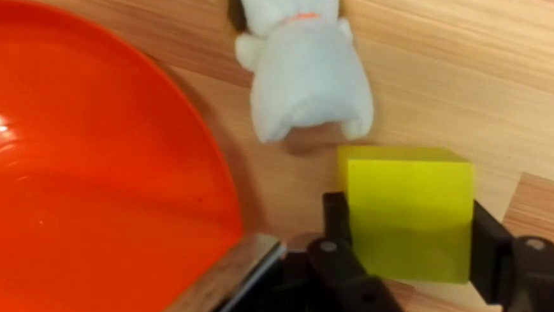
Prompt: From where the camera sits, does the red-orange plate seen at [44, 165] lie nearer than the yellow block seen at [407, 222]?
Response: No.

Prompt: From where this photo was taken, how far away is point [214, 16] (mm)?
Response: 191 mm.

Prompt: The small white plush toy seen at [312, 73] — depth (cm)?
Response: 15.0 cm.

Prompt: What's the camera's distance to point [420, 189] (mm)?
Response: 147 mm.

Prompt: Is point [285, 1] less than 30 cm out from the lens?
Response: Yes.

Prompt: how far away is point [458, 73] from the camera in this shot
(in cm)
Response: 17.8 cm.

